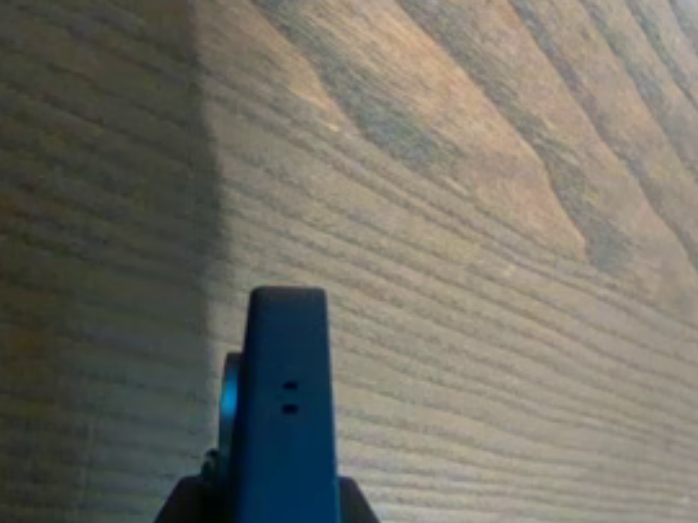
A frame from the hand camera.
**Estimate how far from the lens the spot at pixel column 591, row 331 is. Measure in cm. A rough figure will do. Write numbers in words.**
twenty-one centimetres

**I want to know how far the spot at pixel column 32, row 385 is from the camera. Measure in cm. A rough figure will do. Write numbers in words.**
ten centimetres

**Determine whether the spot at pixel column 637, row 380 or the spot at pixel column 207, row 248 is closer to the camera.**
the spot at pixel column 207, row 248

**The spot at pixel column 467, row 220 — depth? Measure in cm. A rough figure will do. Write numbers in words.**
sixteen centimetres

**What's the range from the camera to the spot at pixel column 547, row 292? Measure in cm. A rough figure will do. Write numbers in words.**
nineteen centimetres

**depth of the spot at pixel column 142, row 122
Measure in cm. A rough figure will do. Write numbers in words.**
ten centimetres

